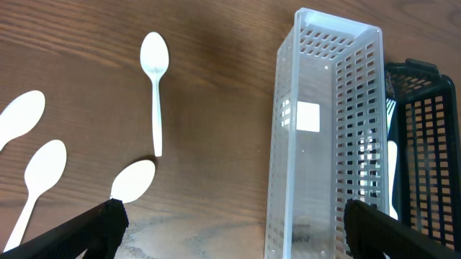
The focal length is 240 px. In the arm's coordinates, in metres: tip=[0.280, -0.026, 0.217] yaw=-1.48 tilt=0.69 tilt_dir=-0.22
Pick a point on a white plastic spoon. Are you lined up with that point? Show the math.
White plastic spoon: pixel (21, 114)
Spot straight below the gripper: (189, 186)
Error right in the image: about -0.204 m
Error up in the image: about 0.084 m
Image right, in the arm's axes = (cos(yaw), sin(yaw)) = (cos(-1.48), sin(-1.48)) = (0.091, -0.996)
Image up, in the arm's axes = (-sin(yaw), cos(yaw)) = (0.996, 0.091)
Move = error right * image right + error up * image up = -0.204 * (0.091, -0.996) + 0.084 * (0.996, 0.091) = (0.065, 0.211) m
Goal = tip + move = (0.280, -0.026) + (0.065, 0.211) = (0.345, 0.185) m
Length of the move = sqrt(0.065^2 + 0.211^2) = 0.221 m
Lined up (within 0.02 m)? 0.221 >= 0.02, so no
